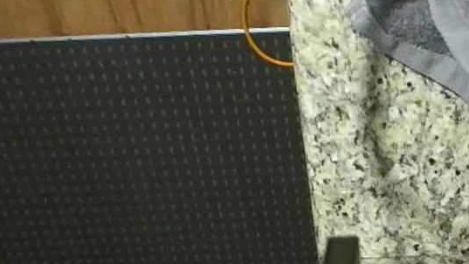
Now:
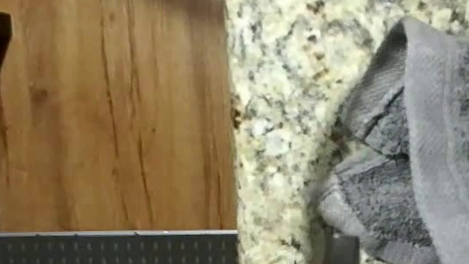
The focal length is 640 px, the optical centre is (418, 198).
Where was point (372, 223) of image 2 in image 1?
[389, 28]
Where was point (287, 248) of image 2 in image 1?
[329, 48]
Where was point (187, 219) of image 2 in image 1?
[174, 21]
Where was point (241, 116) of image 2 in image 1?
out of view
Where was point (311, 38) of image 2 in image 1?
out of view
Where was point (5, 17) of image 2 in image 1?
out of view
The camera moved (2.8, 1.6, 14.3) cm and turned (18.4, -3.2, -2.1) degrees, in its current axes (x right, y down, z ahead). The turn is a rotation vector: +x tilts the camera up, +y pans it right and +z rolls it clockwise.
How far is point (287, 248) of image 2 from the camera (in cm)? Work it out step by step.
Same point in image 1: (329, 48)
Lens distortion: small
Without the rotation = (329, 48) rotated by (-18.4, 3.2, 2.1) degrees = (369, 254)
Parallax in x = 369 − 287 = 82 px
Pixels from centre = 369 − 418 = -49 px
Depth = (focal length × move right − pixels from centre × move ahead) / parallax = (640 × 2.8 − (-49) × 14.3) / 82 = (1792 − (-700.7)) / 82 = 2492.7 / 82 = 30.4 cm
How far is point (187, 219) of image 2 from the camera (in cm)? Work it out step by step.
Same point in image 1: (174, 21)
Lens distortion: small
Without the rotation = (174, 21) rotated by (-18.4, 3.2, 2.1) degrees = (225, 225)
Parallax in x = 225 − 187 = 38 px
Pixels from centre = 225 − 418 = -193 px
Depth = (focal length × move right − pixels from centre × move ahead) / parallax = (640 × 2.8 − (-193) × 14.3) / 38 = (1792 − (-2759.9)) / 38 = 4551.9 / 38 = 119.8 cm
